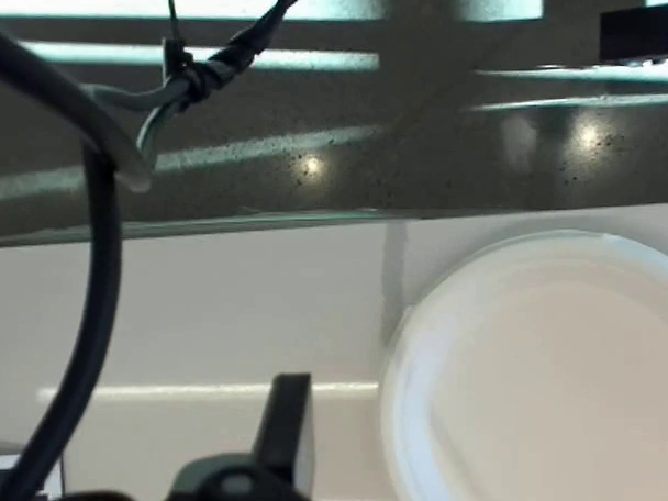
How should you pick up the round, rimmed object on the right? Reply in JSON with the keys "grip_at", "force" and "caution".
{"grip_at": "the rim", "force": "gentle", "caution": "keep it level and keep the cable from snagging"}
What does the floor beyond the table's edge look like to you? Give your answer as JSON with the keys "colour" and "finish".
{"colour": "dark grey-brown", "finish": "shiny, with reflections of lights"}
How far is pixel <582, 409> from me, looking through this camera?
around 465 mm
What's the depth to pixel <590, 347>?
around 465 mm
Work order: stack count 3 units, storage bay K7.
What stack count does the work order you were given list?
The work order lists a stack count of 3 units.
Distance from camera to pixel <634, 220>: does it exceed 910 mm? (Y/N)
N
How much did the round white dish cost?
I can't tell its price from the photo.
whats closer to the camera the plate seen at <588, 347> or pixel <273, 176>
the plate seen at <588, 347>
